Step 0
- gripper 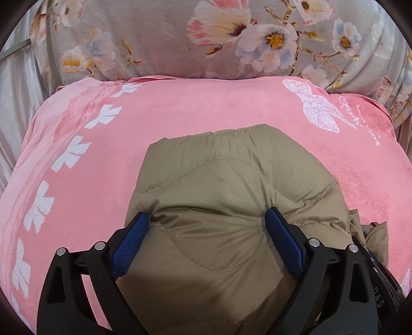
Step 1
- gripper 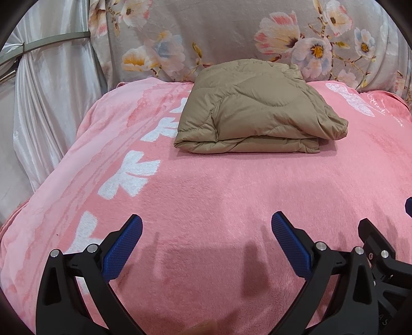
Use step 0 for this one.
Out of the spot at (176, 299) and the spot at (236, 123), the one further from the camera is the spot at (236, 123).
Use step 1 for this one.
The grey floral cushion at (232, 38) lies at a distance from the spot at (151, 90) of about 34 cm.
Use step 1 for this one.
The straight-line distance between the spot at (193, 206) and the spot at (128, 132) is 32 cm.
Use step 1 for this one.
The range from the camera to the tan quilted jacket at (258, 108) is 19 cm.
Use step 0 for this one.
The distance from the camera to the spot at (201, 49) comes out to 38 cm.
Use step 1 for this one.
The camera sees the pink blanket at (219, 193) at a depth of 18 cm.
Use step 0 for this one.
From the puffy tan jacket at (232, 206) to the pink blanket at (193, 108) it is 28 cm.
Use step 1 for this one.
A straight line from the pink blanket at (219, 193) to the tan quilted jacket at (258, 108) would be 12 cm long.
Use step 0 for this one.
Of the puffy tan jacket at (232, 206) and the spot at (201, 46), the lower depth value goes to the puffy tan jacket at (232, 206).
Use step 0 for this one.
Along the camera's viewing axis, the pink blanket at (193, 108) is 33 cm out.
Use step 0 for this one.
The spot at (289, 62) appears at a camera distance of 41 cm.
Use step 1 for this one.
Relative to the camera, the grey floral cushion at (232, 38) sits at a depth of 41 cm.
